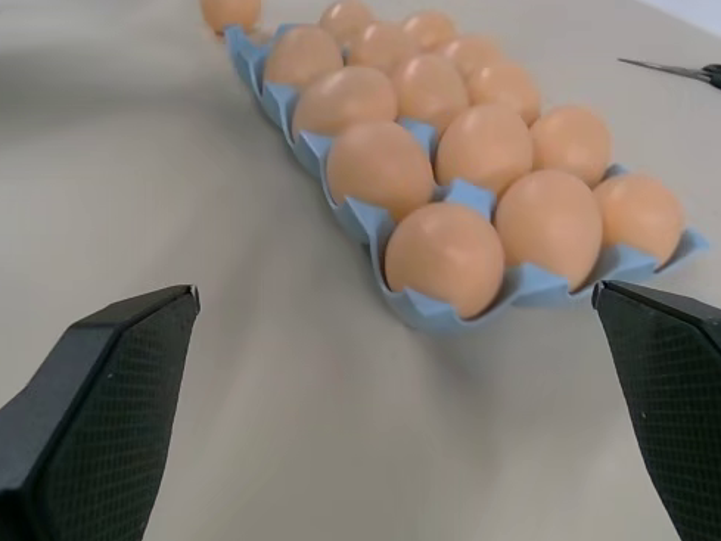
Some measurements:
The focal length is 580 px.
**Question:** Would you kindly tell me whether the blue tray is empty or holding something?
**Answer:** The blue tray is holding rows of brown eggs.

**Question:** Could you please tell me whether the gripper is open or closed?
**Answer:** The gripper is open.

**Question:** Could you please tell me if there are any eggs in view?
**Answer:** Yes, there are several brown eggs in view.

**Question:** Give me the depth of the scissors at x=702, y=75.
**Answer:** 49.8 cm

